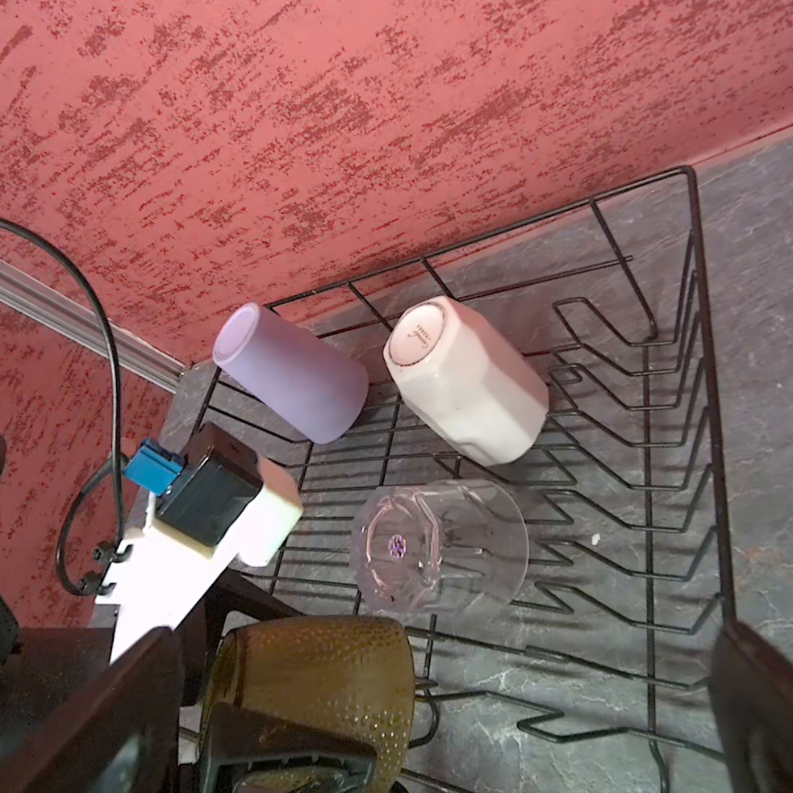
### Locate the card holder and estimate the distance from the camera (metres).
I don't see the card holder anywhere in the frame.

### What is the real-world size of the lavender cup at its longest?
0.143 m

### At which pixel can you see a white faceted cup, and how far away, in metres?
(464, 392), 0.345 m

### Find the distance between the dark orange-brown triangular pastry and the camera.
This photo doesn't show any dark orange-brown triangular pastry.

